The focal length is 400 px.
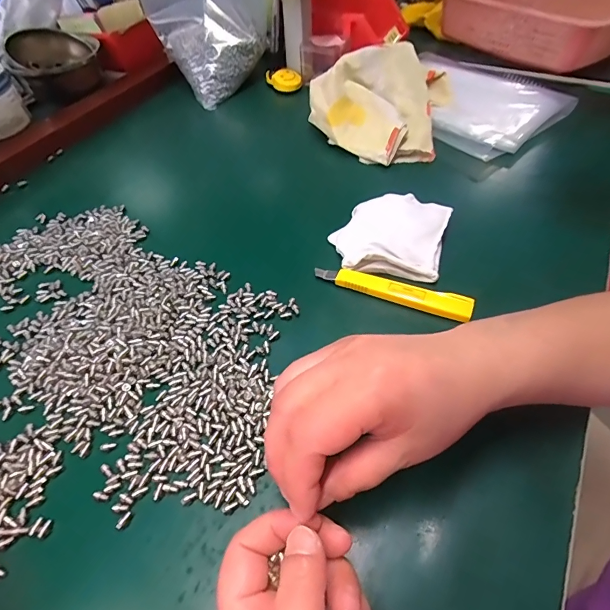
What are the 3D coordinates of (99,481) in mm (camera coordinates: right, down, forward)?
(-132, 113, 254)

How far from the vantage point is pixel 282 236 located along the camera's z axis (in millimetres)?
824

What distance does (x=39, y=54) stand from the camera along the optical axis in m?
0.565

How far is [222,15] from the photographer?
0.533 meters

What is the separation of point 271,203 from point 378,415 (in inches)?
26.20

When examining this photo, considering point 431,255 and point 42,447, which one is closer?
point 42,447

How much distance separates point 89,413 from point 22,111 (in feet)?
1.416

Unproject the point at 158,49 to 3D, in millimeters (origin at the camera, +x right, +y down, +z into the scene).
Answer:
(-214, -374, 580)

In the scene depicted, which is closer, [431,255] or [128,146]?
[431,255]

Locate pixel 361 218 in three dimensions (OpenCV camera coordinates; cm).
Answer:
(5.3, -8.2, 37.2)

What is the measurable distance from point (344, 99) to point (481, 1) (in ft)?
1.009

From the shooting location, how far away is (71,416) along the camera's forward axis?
0.281 meters

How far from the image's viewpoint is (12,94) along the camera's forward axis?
0.477m

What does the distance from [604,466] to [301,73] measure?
2.069 feet

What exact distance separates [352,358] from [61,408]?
0.738 feet

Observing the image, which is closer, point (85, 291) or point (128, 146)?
point (85, 291)

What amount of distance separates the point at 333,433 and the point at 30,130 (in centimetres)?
62.2

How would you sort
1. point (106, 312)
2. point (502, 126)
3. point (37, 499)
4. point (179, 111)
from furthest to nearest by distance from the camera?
point (179, 111) > point (502, 126) > point (106, 312) > point (37, 499)

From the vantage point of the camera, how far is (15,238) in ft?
1.328

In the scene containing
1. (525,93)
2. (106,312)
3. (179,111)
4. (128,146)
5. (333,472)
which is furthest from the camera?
(128,146)

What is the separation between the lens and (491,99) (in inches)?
20.52

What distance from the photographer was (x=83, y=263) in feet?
1.231

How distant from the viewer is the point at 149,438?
0.882ft
